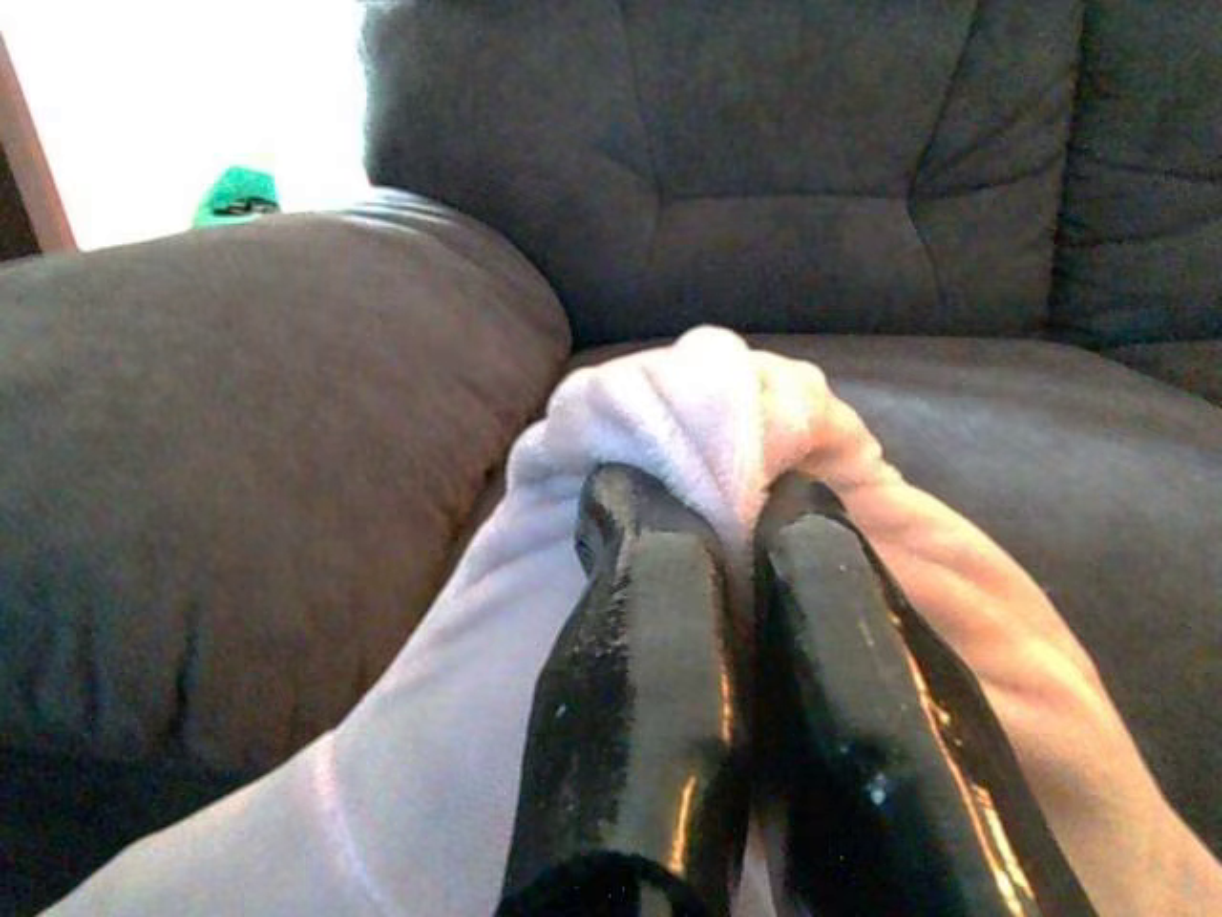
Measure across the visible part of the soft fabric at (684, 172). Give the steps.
Actual span: about 61.0 cm
Edge pixels: (371, 172), (1060, 172)
Apparent span = 1060 - 371 = 689 px
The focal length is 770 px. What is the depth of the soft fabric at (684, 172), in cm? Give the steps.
Depth = focal length * actual span / apparent span = 770 * 61.0 / 689 = 68.2 cm
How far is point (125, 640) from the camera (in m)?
0.237
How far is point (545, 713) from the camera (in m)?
0.061
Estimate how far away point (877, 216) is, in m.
0.656
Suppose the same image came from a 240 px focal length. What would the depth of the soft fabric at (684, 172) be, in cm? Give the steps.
Depth = focal length * actual span / apparent span = 240 * 61.0 / 689 = 21.2 cm
